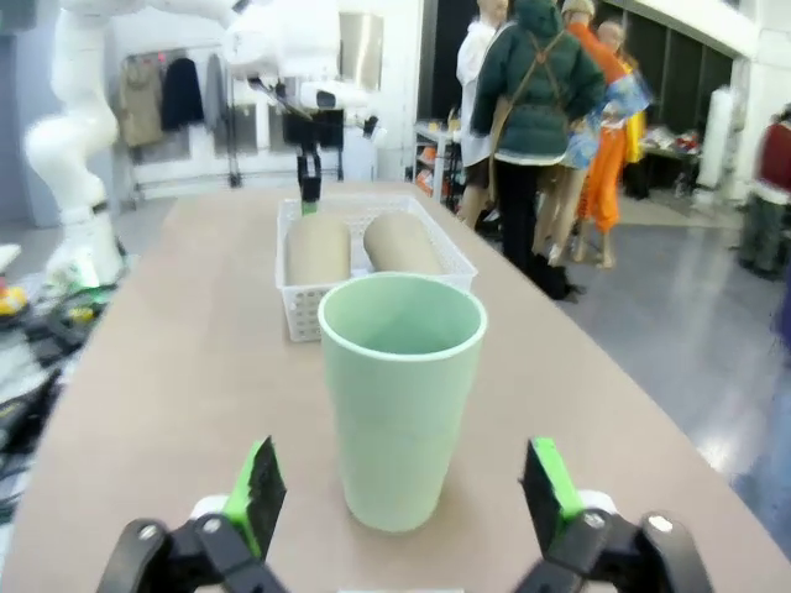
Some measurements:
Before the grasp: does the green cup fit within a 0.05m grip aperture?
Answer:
nope
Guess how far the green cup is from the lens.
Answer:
about 0.208m
